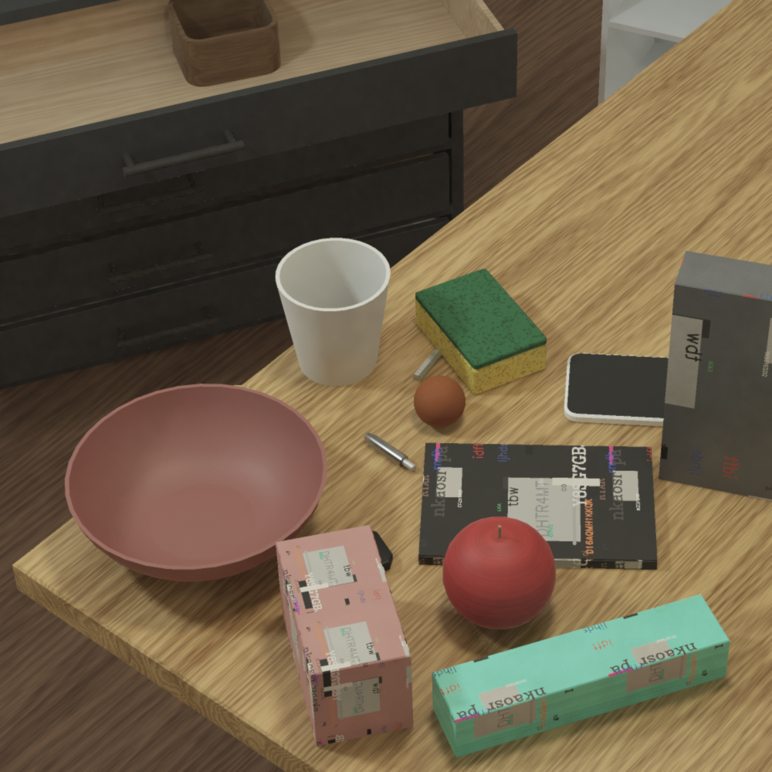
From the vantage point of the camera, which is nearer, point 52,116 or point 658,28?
point 52,116

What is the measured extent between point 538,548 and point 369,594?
0.124m

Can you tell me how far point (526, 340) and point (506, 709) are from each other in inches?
14.47

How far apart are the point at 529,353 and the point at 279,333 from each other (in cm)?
124.8

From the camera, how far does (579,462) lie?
1569mm

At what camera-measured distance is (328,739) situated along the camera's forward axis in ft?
4.556

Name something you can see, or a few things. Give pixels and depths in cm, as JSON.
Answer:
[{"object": "box", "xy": [345, 635], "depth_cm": 136.5}, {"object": "book", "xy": [546, 495], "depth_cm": 154.4}]

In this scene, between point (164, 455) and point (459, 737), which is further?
point (164, 455)

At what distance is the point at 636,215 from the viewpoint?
180.1 centimetres

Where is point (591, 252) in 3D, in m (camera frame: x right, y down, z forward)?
(0.173, -0.113, 1.765)

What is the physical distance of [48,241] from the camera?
2660 millimetres

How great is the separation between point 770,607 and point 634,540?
108mm

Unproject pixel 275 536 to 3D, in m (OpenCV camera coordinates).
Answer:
(-0.080, 0.109, 1.518)

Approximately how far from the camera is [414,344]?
5.529 ft

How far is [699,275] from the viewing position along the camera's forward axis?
4.731 ft

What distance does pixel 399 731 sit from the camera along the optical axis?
1.399 m

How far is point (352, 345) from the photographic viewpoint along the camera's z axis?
63.66 inches

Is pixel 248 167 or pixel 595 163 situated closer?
pixel 595 163
